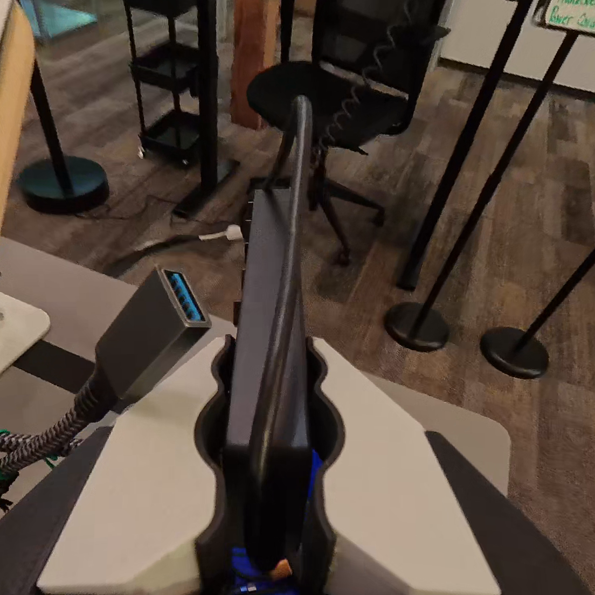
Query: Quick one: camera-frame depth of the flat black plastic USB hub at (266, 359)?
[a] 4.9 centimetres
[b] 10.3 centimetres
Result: [b]
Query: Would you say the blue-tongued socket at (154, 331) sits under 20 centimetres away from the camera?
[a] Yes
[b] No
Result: [a]
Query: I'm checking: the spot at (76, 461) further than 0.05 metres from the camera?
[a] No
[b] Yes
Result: [b]
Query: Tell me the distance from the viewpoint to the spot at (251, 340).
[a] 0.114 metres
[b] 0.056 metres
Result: [a]
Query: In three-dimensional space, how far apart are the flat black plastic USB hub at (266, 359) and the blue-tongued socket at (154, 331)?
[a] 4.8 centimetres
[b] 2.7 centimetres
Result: [b]
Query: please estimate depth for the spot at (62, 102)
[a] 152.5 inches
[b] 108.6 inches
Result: [b]
